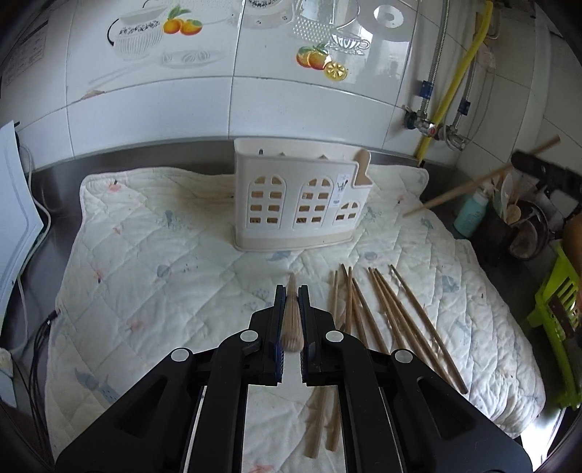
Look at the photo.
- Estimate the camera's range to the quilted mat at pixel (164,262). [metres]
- Roughly 0.267 m.
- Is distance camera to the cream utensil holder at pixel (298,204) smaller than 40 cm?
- Yep
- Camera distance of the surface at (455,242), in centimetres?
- 40.9 cm or so.
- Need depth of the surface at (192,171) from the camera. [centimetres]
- Roughly 34.9 cm.
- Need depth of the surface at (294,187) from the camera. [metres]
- Looks like 0.261 m.
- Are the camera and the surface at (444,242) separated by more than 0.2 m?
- Yep
